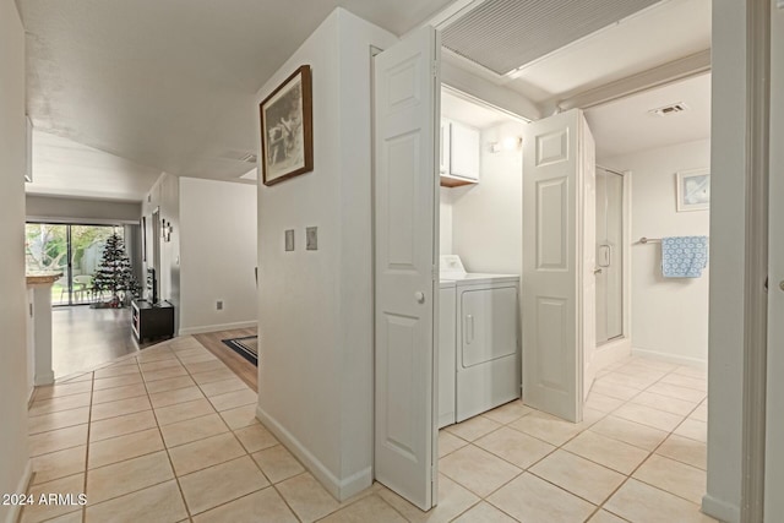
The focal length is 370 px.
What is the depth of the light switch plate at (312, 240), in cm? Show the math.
Opposite edges: (311, 226), (311, 250)
Physical size ≈ 12.3 cm
Size in pixels = 250 - 226 = 24 px
Depth = focal length · physical size / size in pixels = 370 · 12.3 / 24 = 189.6 cm
